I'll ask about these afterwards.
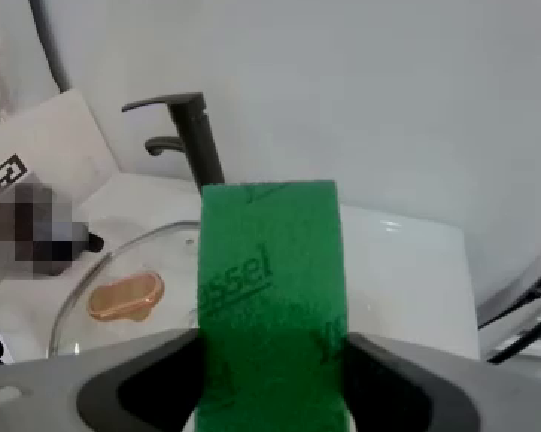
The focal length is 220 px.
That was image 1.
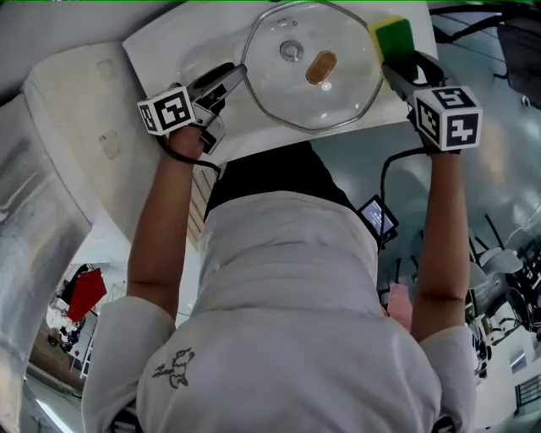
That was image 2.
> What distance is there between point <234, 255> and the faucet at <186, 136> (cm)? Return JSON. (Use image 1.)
{"value_cm": 19.8}
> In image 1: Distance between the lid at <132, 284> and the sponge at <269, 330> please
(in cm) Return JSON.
{"value_cm": 13.9}
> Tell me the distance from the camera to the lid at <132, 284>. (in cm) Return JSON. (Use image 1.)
{"value_cm": 16.9}
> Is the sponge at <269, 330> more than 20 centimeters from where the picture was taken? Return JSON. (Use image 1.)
{"value": false}
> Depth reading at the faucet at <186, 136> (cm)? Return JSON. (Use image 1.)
{"value_cm": 24.4}
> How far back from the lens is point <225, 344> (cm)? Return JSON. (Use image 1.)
{"value_cm": 9.2}
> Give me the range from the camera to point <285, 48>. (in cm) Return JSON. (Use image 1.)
{"value_cm": 21.8}
